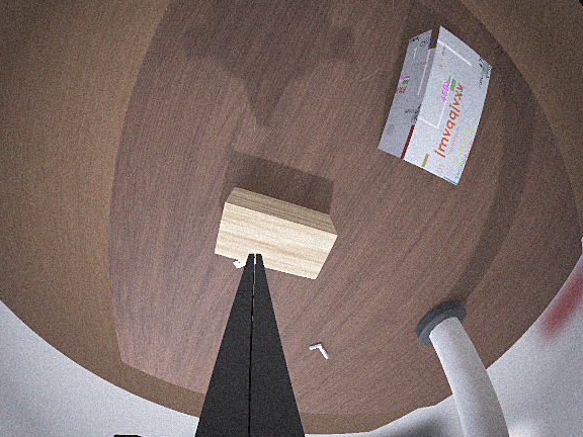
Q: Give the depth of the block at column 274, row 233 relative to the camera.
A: about 6.9 inches
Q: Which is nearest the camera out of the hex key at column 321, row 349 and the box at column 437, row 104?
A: the box
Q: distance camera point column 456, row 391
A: about 7.1 inches
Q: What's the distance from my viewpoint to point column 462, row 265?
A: about 9.9 inches
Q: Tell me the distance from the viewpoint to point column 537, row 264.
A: about 10.8 inches
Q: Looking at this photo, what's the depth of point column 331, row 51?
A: about 5.9 inches
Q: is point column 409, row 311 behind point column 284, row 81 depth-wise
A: yes
